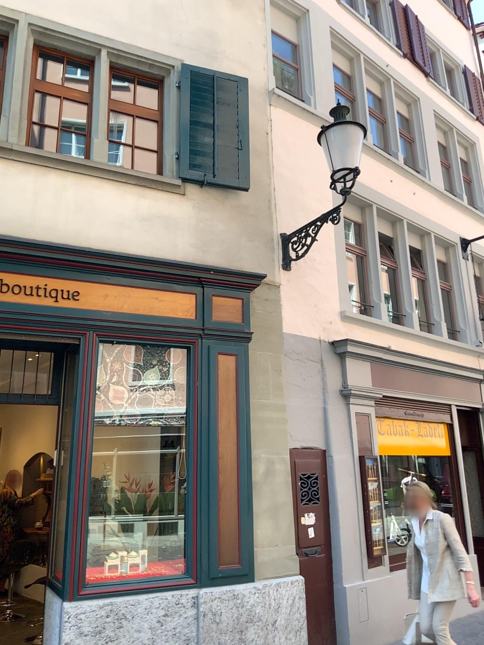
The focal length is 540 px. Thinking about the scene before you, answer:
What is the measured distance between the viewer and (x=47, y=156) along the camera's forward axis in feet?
15.9

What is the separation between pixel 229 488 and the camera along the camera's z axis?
187 inches

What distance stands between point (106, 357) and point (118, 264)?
83 centimetres

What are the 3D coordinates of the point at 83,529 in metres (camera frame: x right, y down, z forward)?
(-1.25, 1.63, 4.21)

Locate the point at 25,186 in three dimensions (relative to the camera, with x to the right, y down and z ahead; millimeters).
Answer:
(-1901, -1172, 4703)

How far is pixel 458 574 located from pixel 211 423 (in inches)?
93.3

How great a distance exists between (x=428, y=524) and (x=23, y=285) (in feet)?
12.8

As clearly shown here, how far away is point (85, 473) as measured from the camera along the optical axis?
4340mm

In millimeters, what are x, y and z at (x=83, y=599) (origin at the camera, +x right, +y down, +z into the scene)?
(-1206, 2106, 4066)

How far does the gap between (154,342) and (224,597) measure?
2.23 m

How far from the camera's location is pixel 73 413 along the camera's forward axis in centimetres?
445

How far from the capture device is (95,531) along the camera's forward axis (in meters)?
4.60

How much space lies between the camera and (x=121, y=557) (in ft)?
15.2

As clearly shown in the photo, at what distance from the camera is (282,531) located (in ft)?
16.1

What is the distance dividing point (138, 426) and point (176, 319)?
1.01 meters

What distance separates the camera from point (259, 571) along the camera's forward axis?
4660mm

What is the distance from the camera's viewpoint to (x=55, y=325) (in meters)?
4.51
